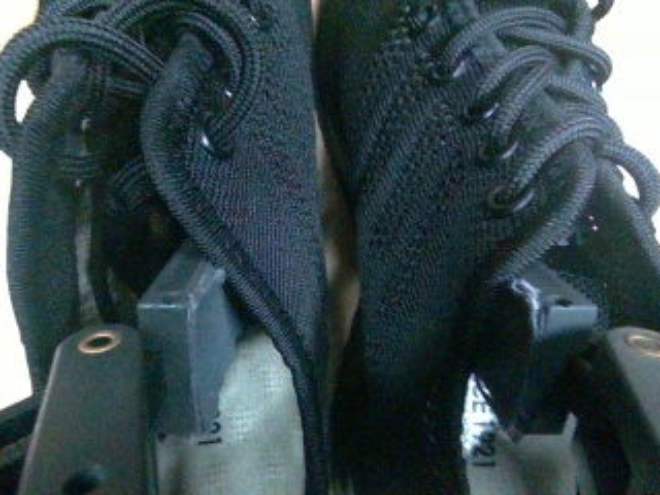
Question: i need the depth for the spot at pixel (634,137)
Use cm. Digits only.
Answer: 21.3

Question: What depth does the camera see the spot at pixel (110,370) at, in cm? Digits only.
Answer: 6.3

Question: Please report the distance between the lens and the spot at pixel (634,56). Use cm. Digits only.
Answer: 21.7

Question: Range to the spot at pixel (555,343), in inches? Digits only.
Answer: 3.0

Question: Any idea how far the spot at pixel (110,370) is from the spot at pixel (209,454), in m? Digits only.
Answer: 0.087

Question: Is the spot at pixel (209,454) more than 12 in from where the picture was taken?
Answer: no

